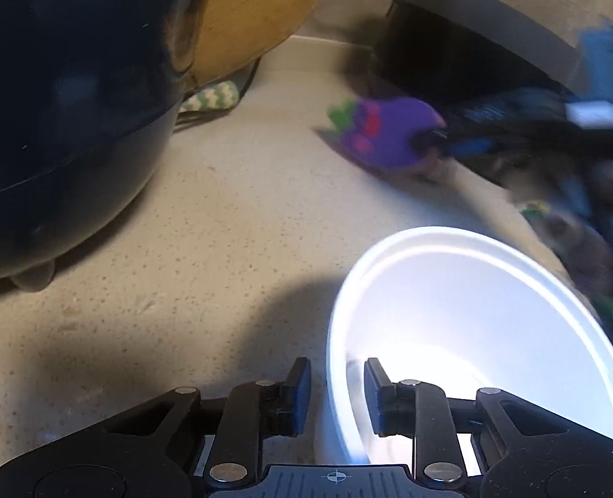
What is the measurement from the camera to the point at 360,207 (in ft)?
0.960

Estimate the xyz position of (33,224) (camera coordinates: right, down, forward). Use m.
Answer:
(-0.105, -0.011, 0.110)

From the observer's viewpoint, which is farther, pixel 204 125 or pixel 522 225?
pixel 522 225

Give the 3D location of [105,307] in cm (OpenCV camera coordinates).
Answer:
(-10.2, 2.7, 16.2)

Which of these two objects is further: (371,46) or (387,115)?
(371,46)

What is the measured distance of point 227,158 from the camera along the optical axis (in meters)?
0.292

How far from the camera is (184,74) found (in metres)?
0.150

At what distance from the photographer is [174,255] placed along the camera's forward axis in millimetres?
201

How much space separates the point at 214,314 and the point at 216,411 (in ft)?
0.304

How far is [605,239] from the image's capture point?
173 mm

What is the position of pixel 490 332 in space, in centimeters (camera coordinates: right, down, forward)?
(9.4, 4.2, 16.6)

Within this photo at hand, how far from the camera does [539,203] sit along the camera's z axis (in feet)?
0.696

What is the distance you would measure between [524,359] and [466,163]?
34.5cm

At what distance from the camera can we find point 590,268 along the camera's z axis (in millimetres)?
178

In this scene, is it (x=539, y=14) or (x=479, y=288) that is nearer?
(x=479, y=288)

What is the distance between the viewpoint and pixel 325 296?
0.691ft

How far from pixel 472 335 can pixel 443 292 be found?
0.031m

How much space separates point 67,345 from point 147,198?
11.7 centimetres

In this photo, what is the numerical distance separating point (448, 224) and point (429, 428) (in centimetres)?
27.4

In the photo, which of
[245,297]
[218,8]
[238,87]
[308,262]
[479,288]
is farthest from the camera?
[238,87]

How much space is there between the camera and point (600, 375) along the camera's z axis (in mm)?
121

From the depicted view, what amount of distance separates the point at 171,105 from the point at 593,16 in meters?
0.747

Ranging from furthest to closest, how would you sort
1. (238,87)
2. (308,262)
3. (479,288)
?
(238,87), (308,262), (479,288)
